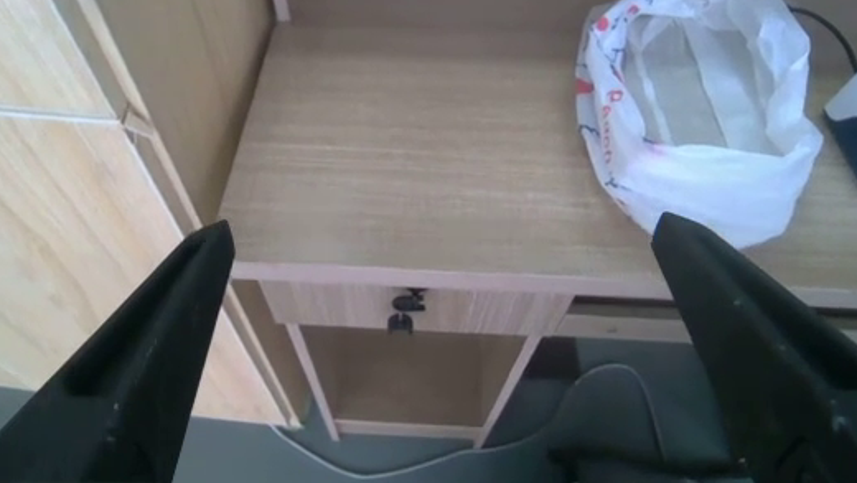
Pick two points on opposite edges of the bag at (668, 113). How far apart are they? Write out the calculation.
True size ~ 21.6 cm
Edges: (578, 126), (805, 95)
Size in the image = sqrt((805 - 578)**2 + (126 - 95)**2) = 229 px
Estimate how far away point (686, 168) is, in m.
0.386
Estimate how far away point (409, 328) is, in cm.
49.9
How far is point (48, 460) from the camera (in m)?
0.071
